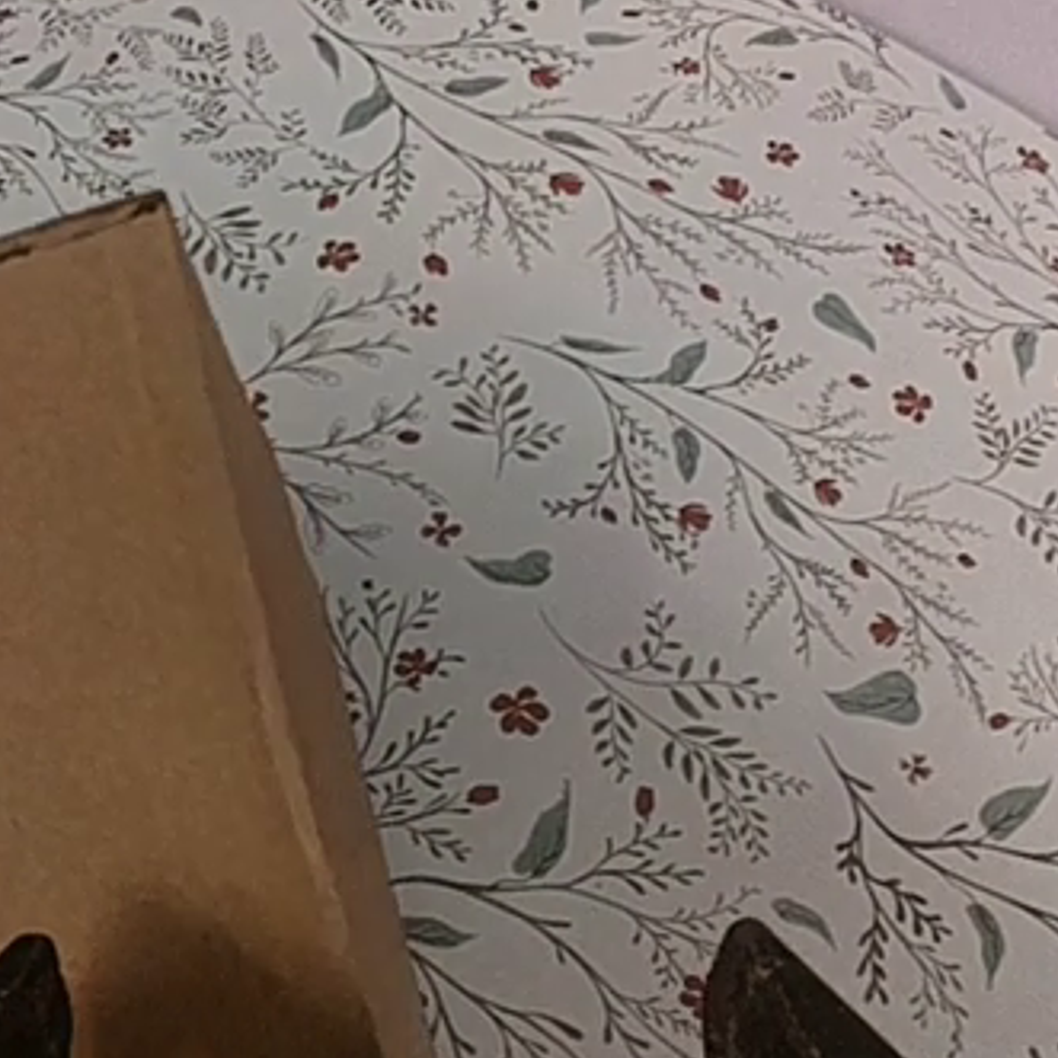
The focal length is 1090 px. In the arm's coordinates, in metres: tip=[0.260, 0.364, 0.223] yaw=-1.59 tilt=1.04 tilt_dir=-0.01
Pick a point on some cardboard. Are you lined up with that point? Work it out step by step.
Cardboard: pixel (71, 711)
Where the gripper would land if lowered straight down: (386, 991)
Offset right in the picture ≈ -0.033 m
Offset up in the picture ≈ 0.028 m
Picture right, in the arm's axes = (cos(yaw), sin(yaw)) = (cos(-1.59), sin(-1.59)) = (-0.019, -1.000)
Picture up, in the arm's axes = (-sin(yaw), cos(yaw)) = (1.000, -0.019)
Move = offset right × picture right + offset up × picture up = -0.033 × (-0.019, -1.000) + 0.028 × (1.000, -0.019) = (0.029, 0.032) m
New position = tip + move = (0.260, 0.364) + (0.029, 0.032) = (0.289, 0.396) m
Distance to move = √(0.029² + 0.032²) = 0.043 m
Lined up (within 0.02 m)? 0.043 ≥ 0.02, so no
